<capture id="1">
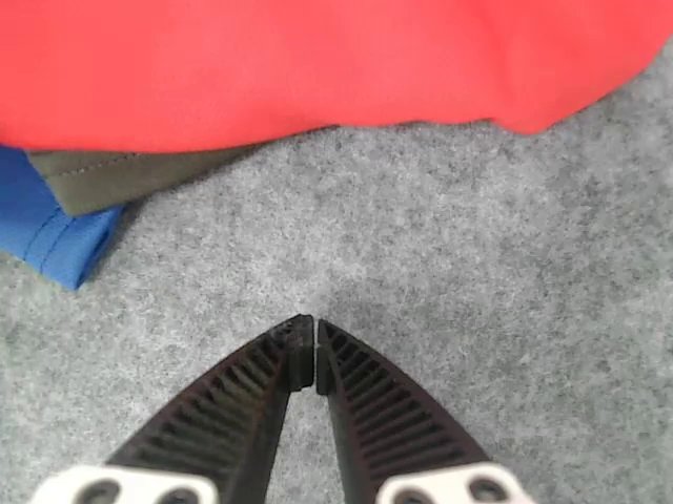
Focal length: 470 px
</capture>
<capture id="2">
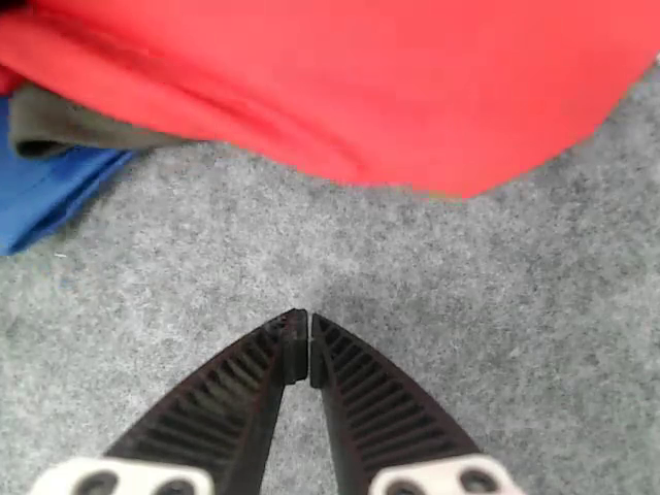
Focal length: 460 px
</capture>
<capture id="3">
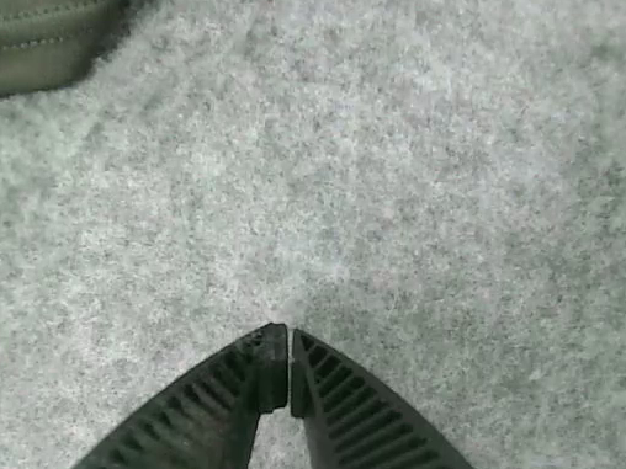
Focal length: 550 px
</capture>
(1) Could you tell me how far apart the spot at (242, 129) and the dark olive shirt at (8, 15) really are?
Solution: About 0.063 m
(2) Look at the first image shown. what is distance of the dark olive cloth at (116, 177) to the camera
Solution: About 0.133 m
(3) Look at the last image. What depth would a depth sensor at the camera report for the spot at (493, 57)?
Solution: About 0.144 m
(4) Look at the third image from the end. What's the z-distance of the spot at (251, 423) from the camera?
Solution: About 0.088 m
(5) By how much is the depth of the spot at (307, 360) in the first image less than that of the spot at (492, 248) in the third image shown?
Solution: 0.021 m
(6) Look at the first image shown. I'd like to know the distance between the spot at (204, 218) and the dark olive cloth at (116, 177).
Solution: About 0.026 m
